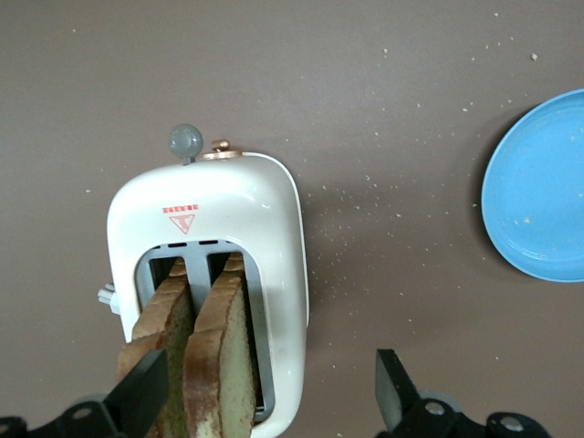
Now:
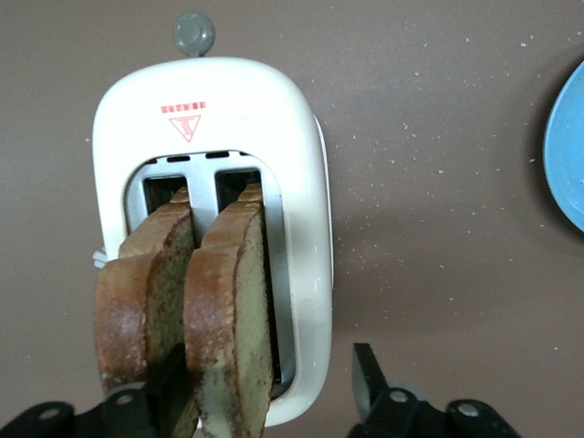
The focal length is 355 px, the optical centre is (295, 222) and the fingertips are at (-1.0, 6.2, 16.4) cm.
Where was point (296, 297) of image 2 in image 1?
[273, 348]
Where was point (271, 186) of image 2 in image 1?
[251, 266]
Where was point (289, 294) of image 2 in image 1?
[268, 345]
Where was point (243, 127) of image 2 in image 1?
[228, 223]
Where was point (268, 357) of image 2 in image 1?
[250, 393]
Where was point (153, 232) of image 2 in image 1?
[157, 314]
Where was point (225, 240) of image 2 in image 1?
[212, 323]
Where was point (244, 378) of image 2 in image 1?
[228, 424]
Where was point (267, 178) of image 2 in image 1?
[248, 259]
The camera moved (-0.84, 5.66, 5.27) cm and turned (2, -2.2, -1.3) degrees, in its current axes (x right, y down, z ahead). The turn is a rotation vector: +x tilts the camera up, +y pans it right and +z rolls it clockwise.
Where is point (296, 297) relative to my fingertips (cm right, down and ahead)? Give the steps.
Match in image 1: (273, 348)
Lens distortion: small
With the camera's turn undone = (273, 348) rotated by (-2, 2.2, 1.3) degrees = (283, 362)
Disparity in y = 362 - 297 = 65 px
Pixels from centre = 362 - 222 = 140 px
Depth = (focal length * move down - pixels from centre * move ahead) / disparity = (355 * 5.66 - 140 * 5.27) / 65 = (2009.3 - 737.8) / 65 = 1271.5 / 65 = 19.6 cm
Right of the camera = (x - centre x) * depth / focal length = (296 - 295) * 19.6 / 355 = 0.1 cm
Down from the camera = (y - centre y) * depth / focal length = (297 - 222) * 19.6 / 355 = 4.1 cm
Offset = (right, down, depth) - fingertips = (0.1, 4.1, 19.6) - (-1.0, 6.2, 16.4) = (1.1, -2.1, 3.2) cm
Between the fingers? no
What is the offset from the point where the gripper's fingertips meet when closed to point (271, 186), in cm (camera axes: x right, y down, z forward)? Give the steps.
Match in image 1: (251, 266)
Lens distortion: small
With the camera's turn undone = (251, 266) rotated by (-2, 2.2, 1.3) degrees = (263, 278)
Disparity in y = 278 - 186 = 92 px
Pixels from centre = 278 - 222 = 56 px
Depth = (focal length * move down - pixels from centre * move ahead) / disparity = (355 * 5.66 - 56 * 5.27) / 92 = (2009.3 - 295.12) / 92 = 1714.18 / 92 = 18.6 cm
Right of the camera = (x - centre x) * depth / focal length = (271 - 295) * 18.6 / 355 = -1.3 cm
Down from the camera = (y - centre y) * depth / focal length = (186 - 222) * 18.6 / 355 = -1.9 cm
Offset = (right, down, depth) - fingertips = (-1.3, -1.9, 18.6) - (-1.0, 6.2, 16.4) = (-0.3, -8.1, 2.2) cm
Between the fingers? no
